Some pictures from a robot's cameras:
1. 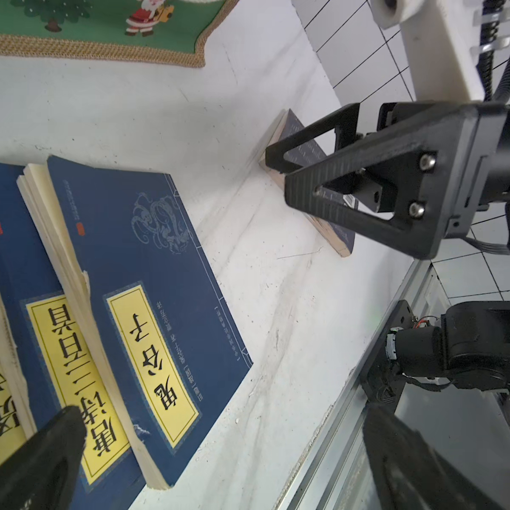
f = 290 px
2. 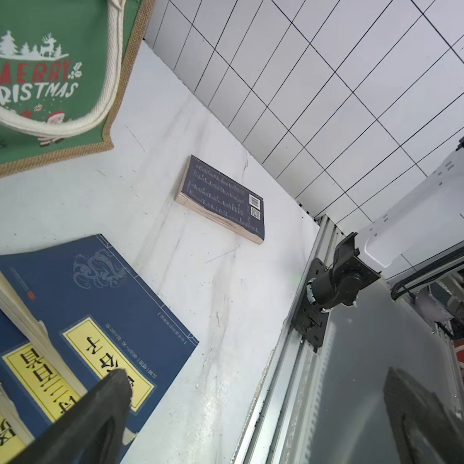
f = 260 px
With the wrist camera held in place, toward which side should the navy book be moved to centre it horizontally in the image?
right
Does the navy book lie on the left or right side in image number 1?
left
